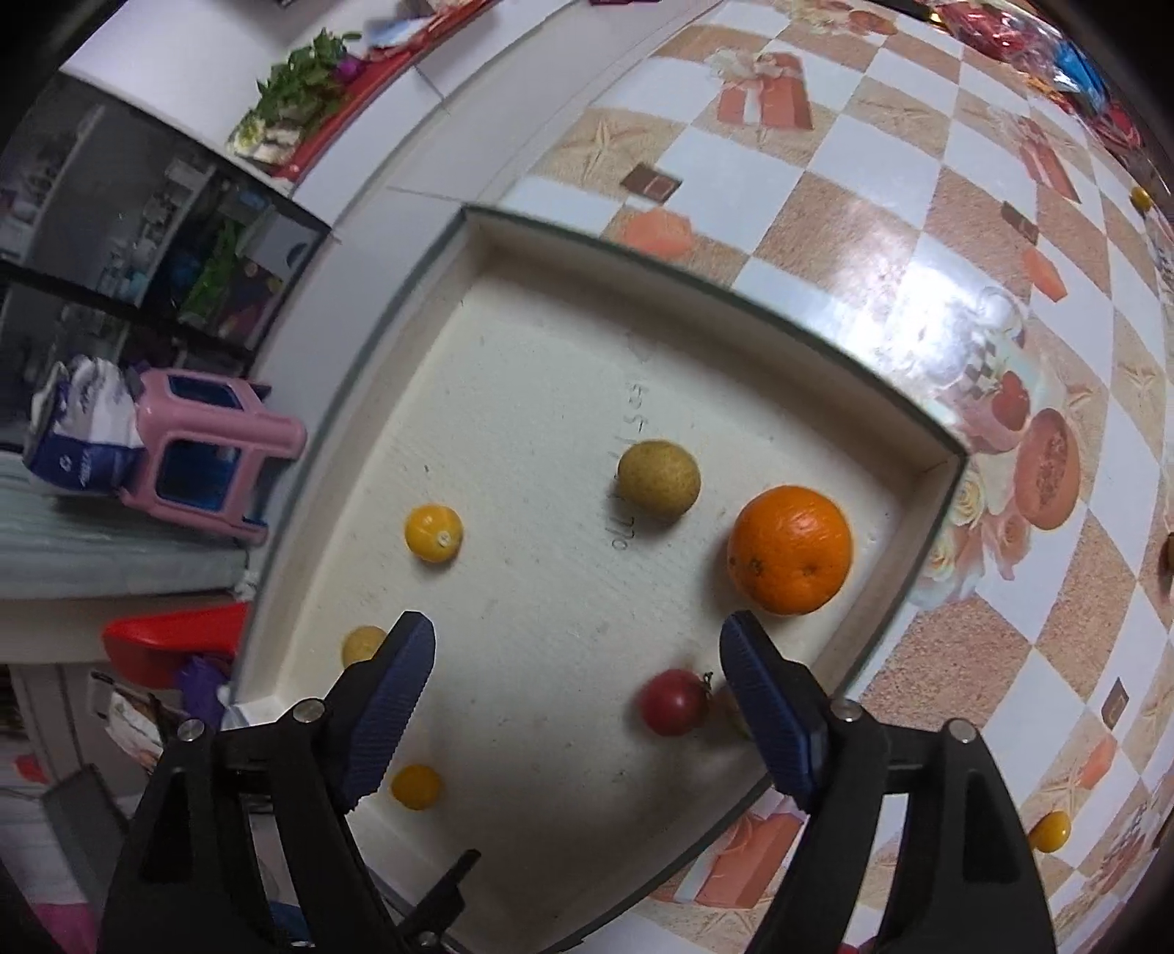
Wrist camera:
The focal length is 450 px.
How wide does the longan at (658, 481) measure?
0.027 m
Not the pixel distance, the real one: how far is the red tomato at (672, 700) from the checked tablecloth at (916, 219)?
0.231 m
